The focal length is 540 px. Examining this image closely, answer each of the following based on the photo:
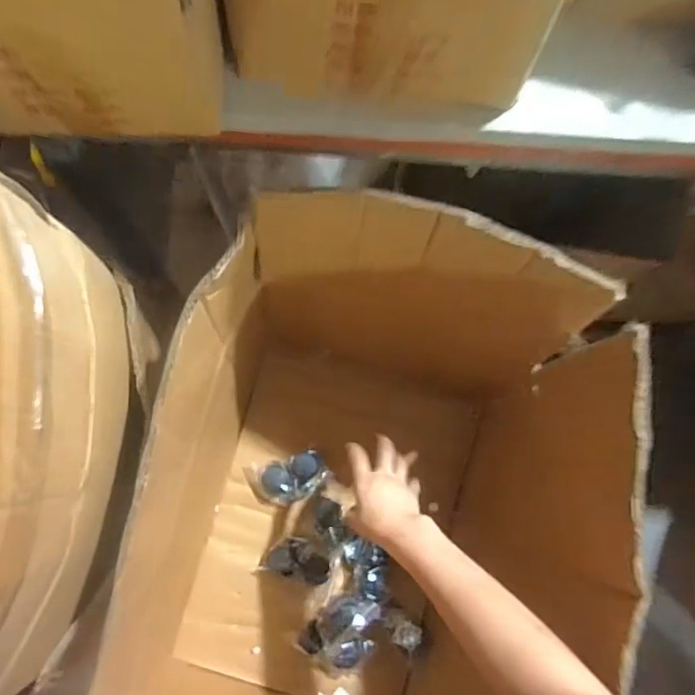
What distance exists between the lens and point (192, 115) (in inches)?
18.68

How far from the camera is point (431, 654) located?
2.440 feet

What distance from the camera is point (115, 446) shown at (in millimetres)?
523

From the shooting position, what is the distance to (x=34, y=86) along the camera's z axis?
0.43 meters

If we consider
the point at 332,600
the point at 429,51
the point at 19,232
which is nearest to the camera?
the point at 19,232

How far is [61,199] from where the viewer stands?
678 millimetres

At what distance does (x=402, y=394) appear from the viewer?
92.9 centimetres

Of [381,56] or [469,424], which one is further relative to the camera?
[469,424]

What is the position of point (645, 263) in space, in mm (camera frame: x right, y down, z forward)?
(400, -102, 829)

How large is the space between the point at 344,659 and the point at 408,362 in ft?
1.55

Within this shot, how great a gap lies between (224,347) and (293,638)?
1.579 ft

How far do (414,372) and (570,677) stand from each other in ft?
1.87

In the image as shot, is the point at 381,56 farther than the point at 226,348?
No

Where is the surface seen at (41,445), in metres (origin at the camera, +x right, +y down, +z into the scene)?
(-0.191, 0.061, 0.312)

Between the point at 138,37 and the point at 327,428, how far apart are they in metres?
0.67

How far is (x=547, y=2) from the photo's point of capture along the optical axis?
441mm

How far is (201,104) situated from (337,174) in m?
0.37

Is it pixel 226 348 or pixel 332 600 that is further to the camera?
pixel 332 600

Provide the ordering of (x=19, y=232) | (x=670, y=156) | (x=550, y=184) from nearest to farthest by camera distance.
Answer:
1. (x=19, y=232)
2. (x=670, y=156)
3. (x=550, y=184)

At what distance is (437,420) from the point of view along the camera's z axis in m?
0.91

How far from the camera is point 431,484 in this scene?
2.902 ft

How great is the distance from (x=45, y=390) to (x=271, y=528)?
57.2 centimetres

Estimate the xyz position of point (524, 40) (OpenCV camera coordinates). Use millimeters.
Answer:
(126, -218, 469)
